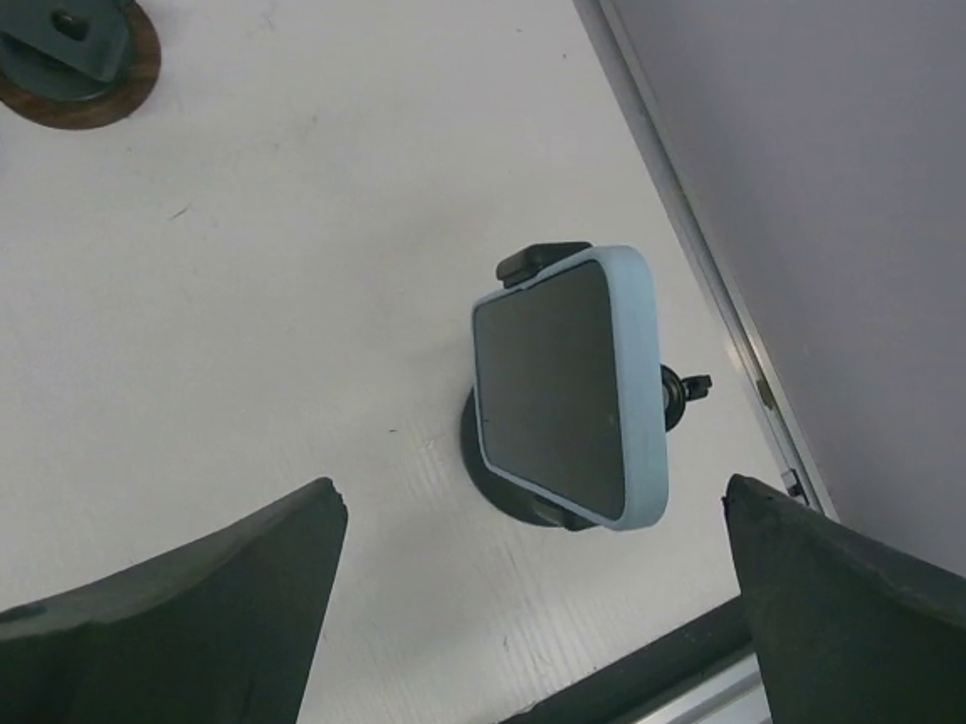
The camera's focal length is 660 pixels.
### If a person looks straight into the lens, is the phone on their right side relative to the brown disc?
no

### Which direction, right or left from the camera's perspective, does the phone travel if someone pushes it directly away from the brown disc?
right

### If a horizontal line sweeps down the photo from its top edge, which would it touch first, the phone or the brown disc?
the brown disc

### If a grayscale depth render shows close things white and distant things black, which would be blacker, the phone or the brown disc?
the brown disc

